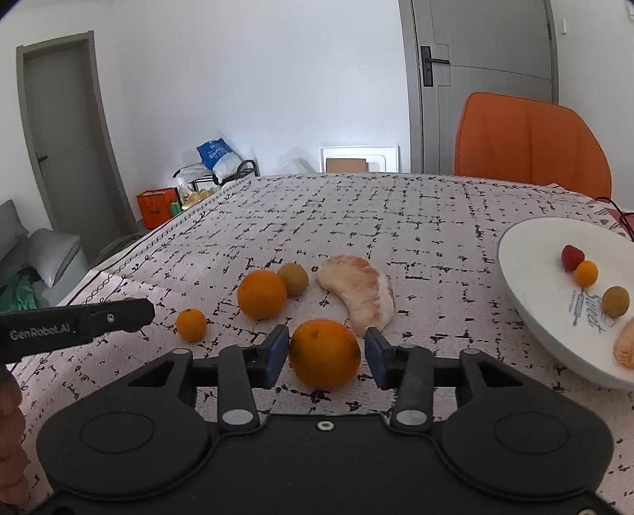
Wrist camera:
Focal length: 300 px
If you measured both the peeled citrus wedge and the small orange fruit seen at 190,325, which would turn out narrower? -> The small orange fruit.
Pretend the robot grabs the small orange fruit seen at 190,325 and brings it to the peeled citrus wedge. Does the gripper carry it left or right in the frame? -> Right.
If the robot picked up the white plate seen at 527,277, would it need to carry it left or right to reach the small orange fruit seen at 190,325? -> Left.
The brownish round fruit seen at 293,279 stays where it is. Does the white plate seen at 527,277 need to be moved left or right to reach it? -> Left.
